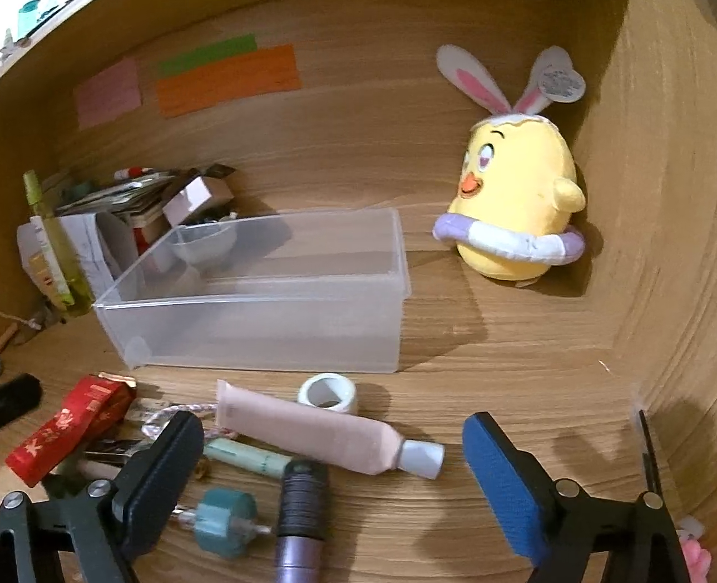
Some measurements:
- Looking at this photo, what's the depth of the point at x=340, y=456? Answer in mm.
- 182 millimetres.
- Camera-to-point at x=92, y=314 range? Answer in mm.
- 367 millimetres.
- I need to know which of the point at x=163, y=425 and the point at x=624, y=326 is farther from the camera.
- The point at x=624, y=326.
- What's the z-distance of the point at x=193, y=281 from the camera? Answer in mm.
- 385 millimetres.
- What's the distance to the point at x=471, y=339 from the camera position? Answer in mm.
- 284 millimetres.
